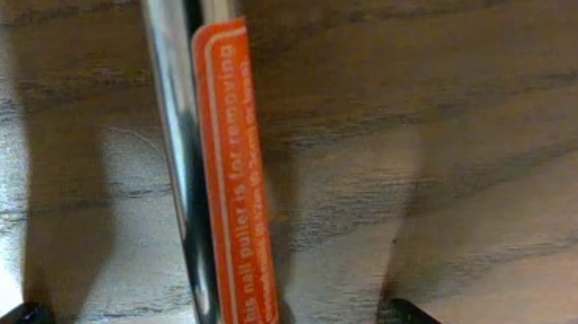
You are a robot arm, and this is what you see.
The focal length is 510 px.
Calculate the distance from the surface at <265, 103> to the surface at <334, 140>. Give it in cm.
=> 1.3 cm
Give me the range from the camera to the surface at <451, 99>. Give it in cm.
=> 8.2 cm
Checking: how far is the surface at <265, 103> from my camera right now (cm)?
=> 7.7 cm
